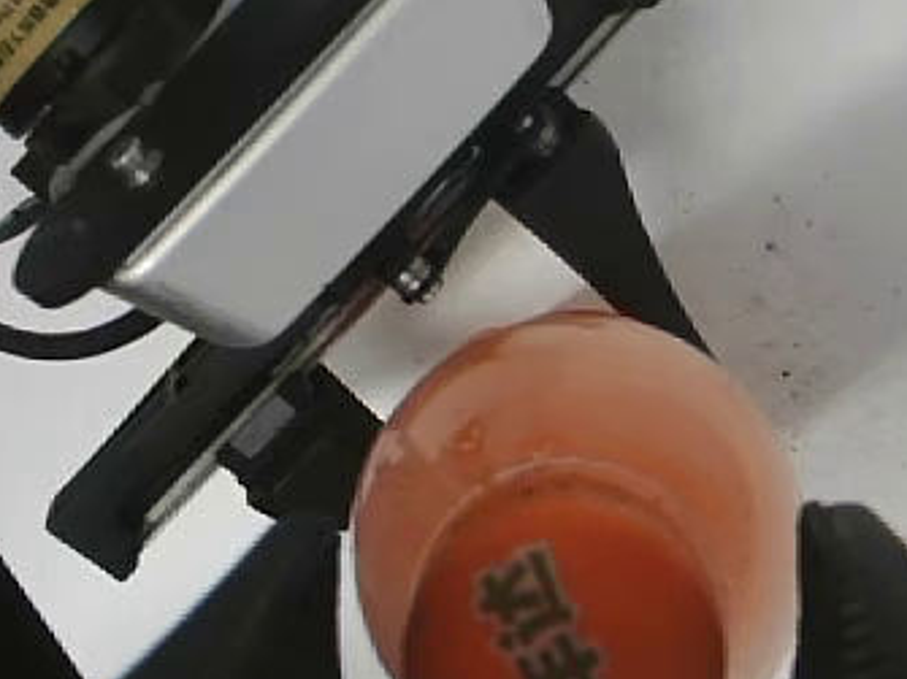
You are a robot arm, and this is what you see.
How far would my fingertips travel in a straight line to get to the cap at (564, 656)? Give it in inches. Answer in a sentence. Distance from the claw tips to the cap at (564, 656) is estimated at 0.2 inches.
